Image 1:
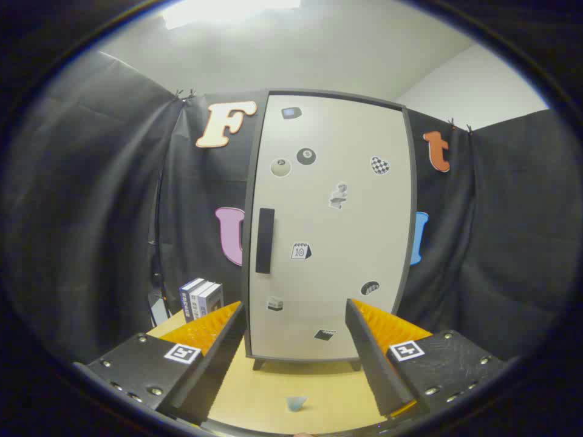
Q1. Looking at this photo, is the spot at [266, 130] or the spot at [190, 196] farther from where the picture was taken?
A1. The spot at [190, 196]

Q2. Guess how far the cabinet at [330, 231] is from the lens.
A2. 0.390 metres

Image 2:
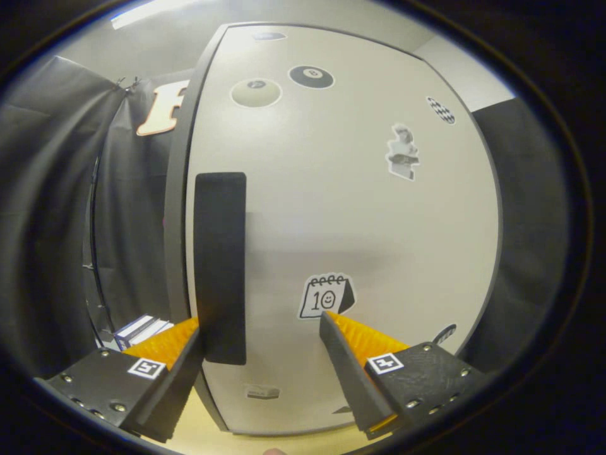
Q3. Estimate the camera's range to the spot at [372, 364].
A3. 0.069 metres

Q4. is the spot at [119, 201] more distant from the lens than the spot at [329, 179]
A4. Yes

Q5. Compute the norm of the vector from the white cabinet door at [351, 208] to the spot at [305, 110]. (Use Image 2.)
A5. 0.098 metres

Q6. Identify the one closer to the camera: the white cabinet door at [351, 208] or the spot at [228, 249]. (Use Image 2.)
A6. The spot at [228, 249]

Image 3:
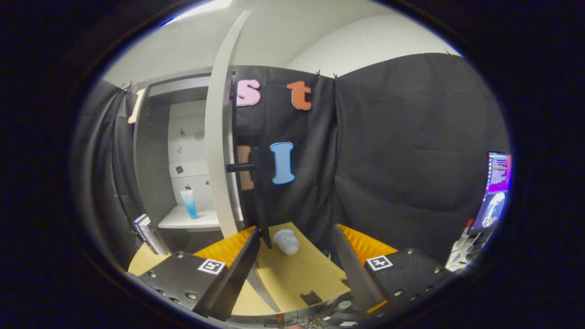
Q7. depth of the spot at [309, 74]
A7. 0.917 metres

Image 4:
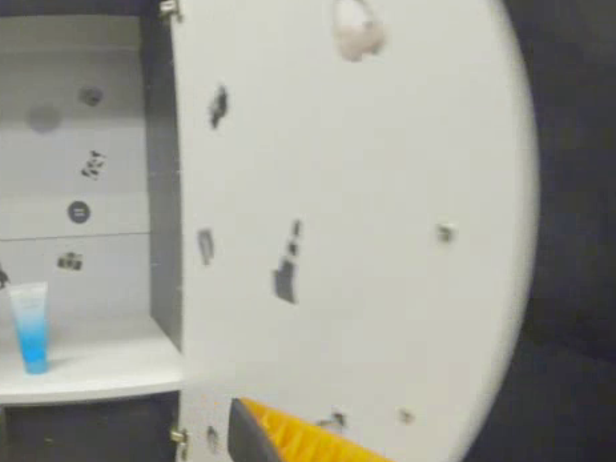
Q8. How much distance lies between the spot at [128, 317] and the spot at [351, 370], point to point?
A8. 0.566 metres

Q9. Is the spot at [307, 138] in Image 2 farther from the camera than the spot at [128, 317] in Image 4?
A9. No

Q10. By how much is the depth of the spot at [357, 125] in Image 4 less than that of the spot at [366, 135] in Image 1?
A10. 0.175 metres

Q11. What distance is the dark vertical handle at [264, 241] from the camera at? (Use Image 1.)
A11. 0.383 metres

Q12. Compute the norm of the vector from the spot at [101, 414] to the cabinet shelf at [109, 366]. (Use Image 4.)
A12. 0.236 metres

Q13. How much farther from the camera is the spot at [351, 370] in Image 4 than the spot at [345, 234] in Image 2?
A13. 0.084 metres

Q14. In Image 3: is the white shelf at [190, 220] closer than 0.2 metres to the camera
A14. No

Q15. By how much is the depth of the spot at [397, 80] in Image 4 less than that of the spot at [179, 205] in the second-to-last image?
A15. 0.399 metres

